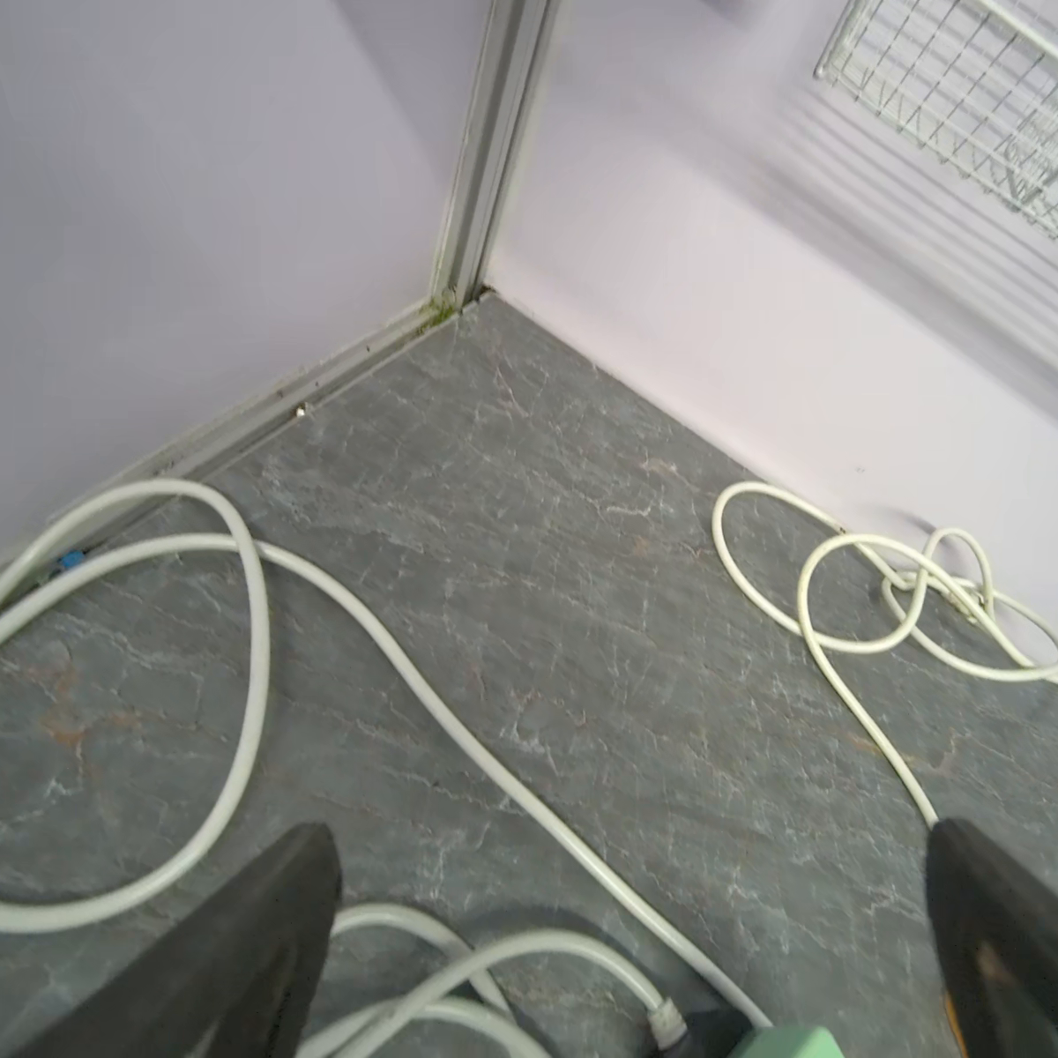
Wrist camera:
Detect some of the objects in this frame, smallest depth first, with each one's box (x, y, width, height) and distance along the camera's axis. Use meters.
1. white cable: [337, 929, 333, 129], 0.219 m
2. white cable: [331, 904, 180, 111], 0.240 m
3. white plastic plug: [648, 998, 39, 54], 0.257 m

